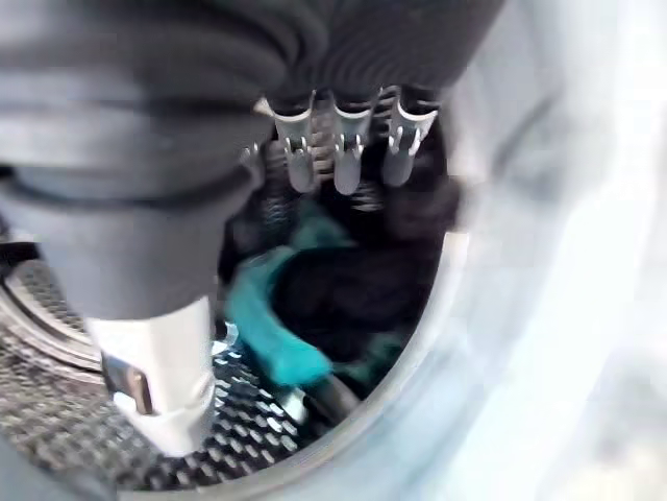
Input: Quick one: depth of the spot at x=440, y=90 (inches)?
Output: 3.3 in.
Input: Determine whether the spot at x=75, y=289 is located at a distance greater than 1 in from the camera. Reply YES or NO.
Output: YES.
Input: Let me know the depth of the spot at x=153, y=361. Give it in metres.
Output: 0.062 m.
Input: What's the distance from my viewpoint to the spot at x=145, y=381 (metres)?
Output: 0.065 m.
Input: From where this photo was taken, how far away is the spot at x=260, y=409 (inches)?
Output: 4.9 in.
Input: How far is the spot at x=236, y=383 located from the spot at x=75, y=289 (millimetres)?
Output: 86 mm.
